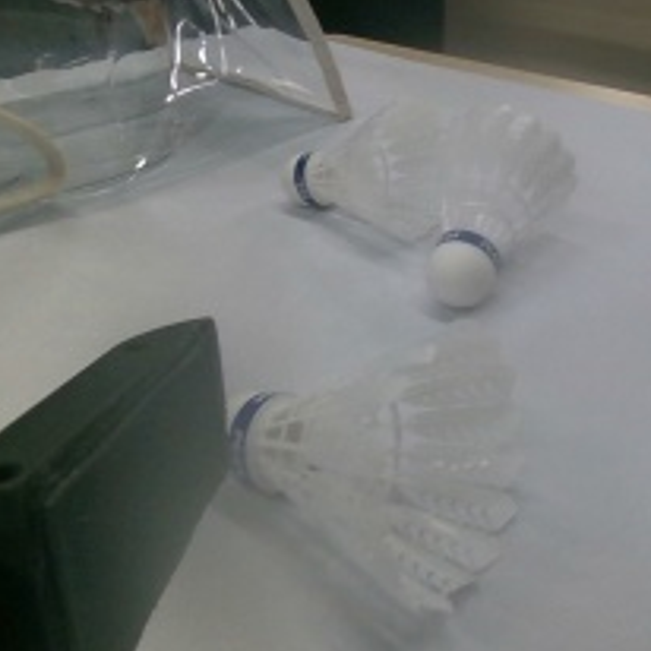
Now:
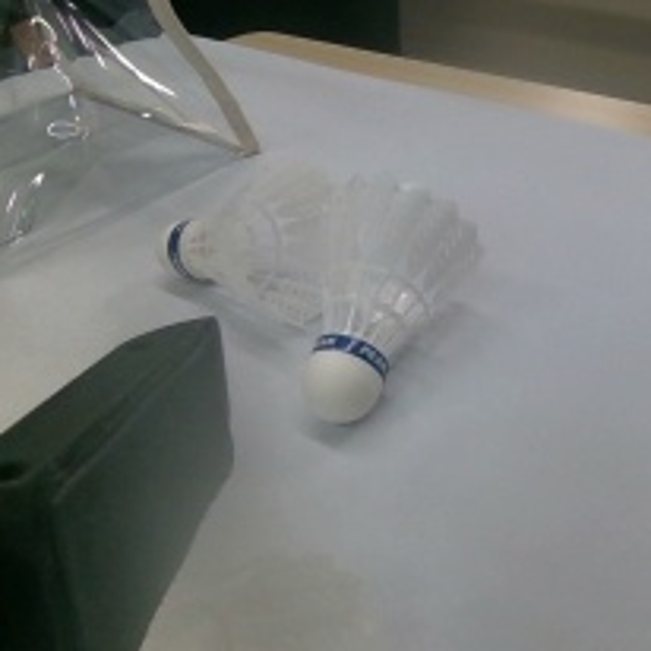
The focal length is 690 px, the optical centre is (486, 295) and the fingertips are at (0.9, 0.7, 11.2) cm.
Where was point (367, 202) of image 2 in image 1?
[485, 128]
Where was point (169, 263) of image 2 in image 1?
[293, 188]
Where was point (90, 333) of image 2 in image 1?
[225, 241]
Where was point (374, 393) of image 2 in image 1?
[489, 283]
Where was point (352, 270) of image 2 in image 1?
[471, 182]
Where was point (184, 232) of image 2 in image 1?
[310, 159]
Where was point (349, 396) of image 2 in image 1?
[470, 281]
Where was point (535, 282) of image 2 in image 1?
[613, 222]
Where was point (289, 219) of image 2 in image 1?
[398, 157]
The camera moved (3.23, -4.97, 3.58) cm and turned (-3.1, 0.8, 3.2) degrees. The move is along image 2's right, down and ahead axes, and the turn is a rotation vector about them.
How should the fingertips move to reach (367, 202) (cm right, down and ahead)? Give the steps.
Same point in image 1: (485, 128)
Lens distortion: small
Corrected for the turn = (485, 128) rotated by (3.1, -0.8, -3.2) degrees = (465, 88)
Disparity in y = 88 - 202 = -114 px
Pixels from centre = 88 - 295 = -207 px
Depth = (focal length * move down - pixels from centre * move ahead) / disparity = (690 * (-4.97) - (-207) * 3.58) / (-114) = (-3429.3 - (-741.06)) / (-114) = -2688.24 / (-114) = 23.6 cm
Right of the camera = (x - centre x) * depth / focal length = (367 - 486) * 23.6 / 690 = -4.1 cm
Down from the camera = (y - centre y) * depth / focal length = (202 - 295) * 23.6 / 690 = -3.2 cm
From the fingertips = (right, down, depth) - fingertips = (-4.1, -3.2, 23.6) - (0.9, 0.7, 11.2) = (-5.0, -3.9, 12.4) cm
Between the fingers? no
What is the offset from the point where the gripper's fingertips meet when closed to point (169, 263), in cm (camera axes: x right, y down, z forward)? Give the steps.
Same point in image 1: (293, 188)
Lens distortion: small
Corrected for the turn = (293, 188) rotated by (3.1, -0.8, -3.2) degrees = (274, 160)
Disparity in x = 274 - 169 = 105 px
Pixels from centre = 274 - 486 = -212 px
Depth = (focal length * move right - pixels from centre * move ahead) / disparity = (690 * 3.23 - (-212) * 3.58) / 105 = (2228.7 - (-758.96)) / 105 = 2987.66 / 105 = 28.5 cm
Right of the camera = (x - centre x) * depth / focal length = (169 - 486) * 28.5 / 690 = -13.1 cm
Down from the camera = (y - centre y) * depth / focal length = (263 - 295) * 28.5 / 690 = -1.3 cm
From the fingertips = (right, down, depth) - fingertips = (-13.1, -1.3, 28.5) - (0.9, 0.7, 11.2) = (-14.0, -2.0, 17.3) cm
Between the fingers? no
